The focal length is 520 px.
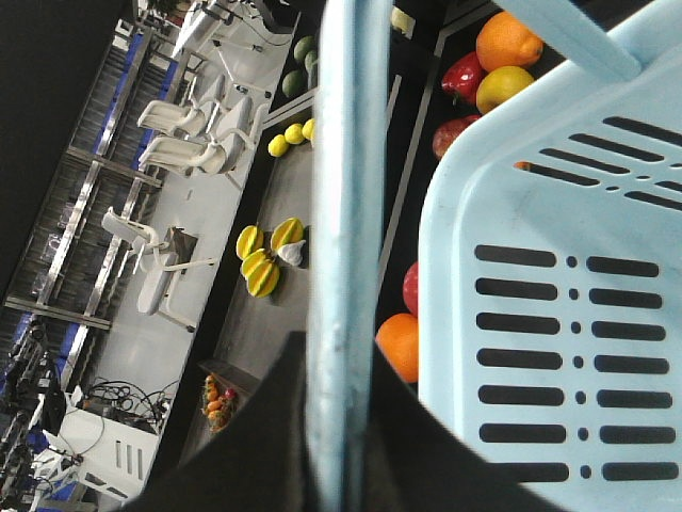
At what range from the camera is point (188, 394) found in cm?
143.8

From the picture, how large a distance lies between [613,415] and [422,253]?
4.77 inches

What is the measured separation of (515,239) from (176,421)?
136.3 centimetres

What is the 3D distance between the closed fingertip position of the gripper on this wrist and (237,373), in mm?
1211

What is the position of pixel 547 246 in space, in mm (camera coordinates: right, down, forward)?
(110, 7, 265)

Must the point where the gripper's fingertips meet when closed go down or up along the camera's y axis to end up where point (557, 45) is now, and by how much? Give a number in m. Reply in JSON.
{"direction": "up", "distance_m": 0.086}

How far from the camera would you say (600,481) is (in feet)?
0.819

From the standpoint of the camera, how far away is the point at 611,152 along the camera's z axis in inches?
8.57

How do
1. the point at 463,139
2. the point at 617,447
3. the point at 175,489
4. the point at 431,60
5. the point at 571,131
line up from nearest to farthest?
the point at 175,489
the point at 571,131
the point at 463,139
the point at 617,447
the point at 431,60

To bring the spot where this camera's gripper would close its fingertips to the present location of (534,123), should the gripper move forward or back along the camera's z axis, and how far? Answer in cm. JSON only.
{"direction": "forward", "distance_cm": 8.9}

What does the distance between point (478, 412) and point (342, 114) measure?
8.05 inches

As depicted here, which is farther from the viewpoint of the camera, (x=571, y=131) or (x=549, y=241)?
(x=549, y=241)

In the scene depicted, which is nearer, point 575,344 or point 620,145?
point 620,145

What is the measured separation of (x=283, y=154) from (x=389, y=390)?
148.9 cm

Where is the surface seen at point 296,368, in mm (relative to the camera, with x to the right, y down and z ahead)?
(-6, 25, 95)

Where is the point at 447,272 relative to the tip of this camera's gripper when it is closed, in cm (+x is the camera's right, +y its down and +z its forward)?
(5.6, -1.1, 13.0)

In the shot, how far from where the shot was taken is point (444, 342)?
9.66 inches

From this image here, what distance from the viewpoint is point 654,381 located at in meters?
0.266

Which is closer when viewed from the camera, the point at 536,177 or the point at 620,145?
the point at 620,145

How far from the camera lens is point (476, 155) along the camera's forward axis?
0.238m

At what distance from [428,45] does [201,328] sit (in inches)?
36.88

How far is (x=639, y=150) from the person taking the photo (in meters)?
0.215

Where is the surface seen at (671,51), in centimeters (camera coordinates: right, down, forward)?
(10.4, -5.4, 16.0)

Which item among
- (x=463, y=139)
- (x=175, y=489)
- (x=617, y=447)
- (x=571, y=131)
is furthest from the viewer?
(x=617, y=447)

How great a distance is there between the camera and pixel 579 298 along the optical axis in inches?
10.45

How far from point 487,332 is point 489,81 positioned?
57.4 centimetres

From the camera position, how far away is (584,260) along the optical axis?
0.885ft
